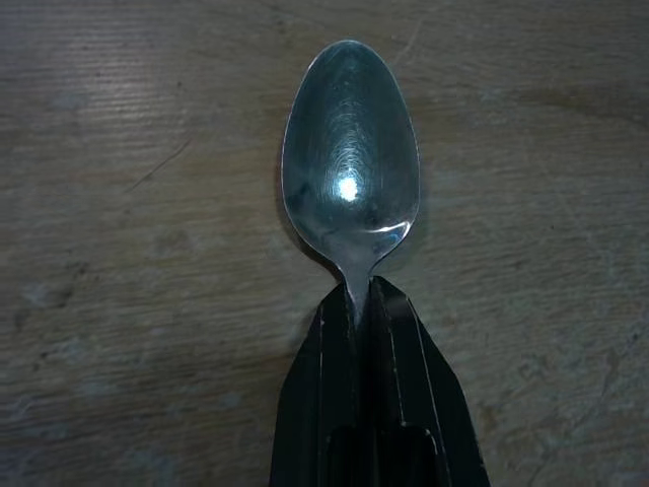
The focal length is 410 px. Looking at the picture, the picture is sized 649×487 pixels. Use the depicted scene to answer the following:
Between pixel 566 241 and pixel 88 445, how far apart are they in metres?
0.14

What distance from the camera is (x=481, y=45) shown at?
15.0 cm

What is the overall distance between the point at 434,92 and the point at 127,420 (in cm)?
12.9

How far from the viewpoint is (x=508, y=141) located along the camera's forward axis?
136 millimetres

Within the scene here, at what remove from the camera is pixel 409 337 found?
0.08 meters

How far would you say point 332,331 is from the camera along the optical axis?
0.08 metres

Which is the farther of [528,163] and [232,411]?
[528,163]

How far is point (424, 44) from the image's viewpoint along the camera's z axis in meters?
0.15

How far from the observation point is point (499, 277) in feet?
0.39

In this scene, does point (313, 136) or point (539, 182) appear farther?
point (539, 182)

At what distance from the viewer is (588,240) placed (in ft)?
0.42

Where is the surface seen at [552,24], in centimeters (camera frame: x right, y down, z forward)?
(8.3, -8.3, 15.8)

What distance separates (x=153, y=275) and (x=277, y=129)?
0.06m

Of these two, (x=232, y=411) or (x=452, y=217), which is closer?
(x=232, y=411)

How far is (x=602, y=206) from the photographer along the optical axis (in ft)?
0.43

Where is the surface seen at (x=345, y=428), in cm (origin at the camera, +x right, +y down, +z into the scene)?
(0.2, 2.9, 6.5)

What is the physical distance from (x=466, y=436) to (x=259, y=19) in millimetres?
137

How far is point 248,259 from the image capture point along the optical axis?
111mm

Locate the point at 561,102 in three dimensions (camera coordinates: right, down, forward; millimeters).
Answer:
(80, -49, 146)

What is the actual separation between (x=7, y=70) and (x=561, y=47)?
0.18m

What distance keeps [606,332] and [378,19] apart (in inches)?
4.88
